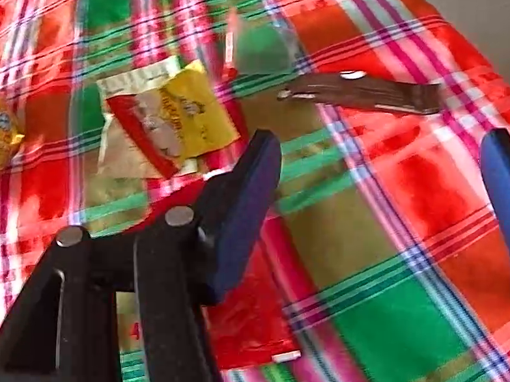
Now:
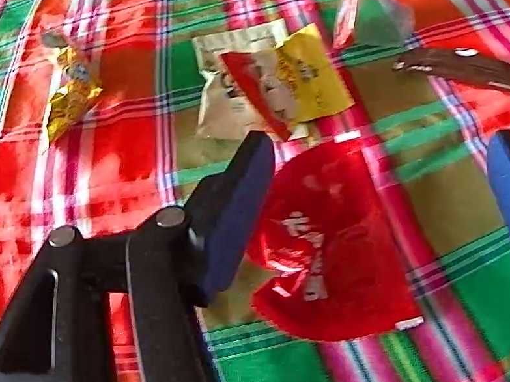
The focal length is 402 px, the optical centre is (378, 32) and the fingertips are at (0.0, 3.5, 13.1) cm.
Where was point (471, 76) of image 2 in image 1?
[358, 100]
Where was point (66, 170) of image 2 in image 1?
[0, 211]
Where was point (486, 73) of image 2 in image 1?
[374, 96]
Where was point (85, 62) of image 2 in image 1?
[8, 111]
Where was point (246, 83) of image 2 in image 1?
[131, 125]
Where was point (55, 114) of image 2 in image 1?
out of view
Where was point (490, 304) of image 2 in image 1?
[372, 339]
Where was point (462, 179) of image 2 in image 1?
[345, 210]
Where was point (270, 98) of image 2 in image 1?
[154, 138]
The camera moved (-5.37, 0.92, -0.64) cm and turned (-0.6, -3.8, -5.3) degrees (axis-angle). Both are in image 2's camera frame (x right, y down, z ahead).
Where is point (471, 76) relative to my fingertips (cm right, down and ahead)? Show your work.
In image 1: (358, 100)
Lens distortion: small
Without the rotation = (358, 100) rotated by (0.6, 3.8, 5.3) degrees = (379, 95)
Disparity in x = 379 - 471 = -92 px
Pixels from centre = 379 - 378 = 1 px
Depth = (focal length * move right - pixels from centre * move ahead) / disparity = (402 * (-5.37) - 1 * (-0.64)) / (-92) = (-2158.74 - (-0.64)) / (-92) = -2158.1 / (-92) = 23.5 cm
Right of the camera ≈ 5.6 cm
Down from the camera ≈ 2.6 cm
Offset = (right, down, depth) - fingertips = (5.6, 2.6, 23.5) - (0.0, 3.5, 13.1) = (5.6, -0.9, 10.4) cm
Between the fingers? no
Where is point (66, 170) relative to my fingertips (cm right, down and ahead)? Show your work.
In image 1: (0, 211)
Lens distortion: too large to triangulate
Depth ≈ 16.0 cm
Right of the camera ≈ -17.0 cm
Down from the camera ≈ 7.5 cm
Offset = (right, down, depth) - fingertips = (-17.0, 7.5, 16.0) - (0.0, 3.5, 13.1) = (-17.0, 4.0, 2.9) cm
Between the fingers? no
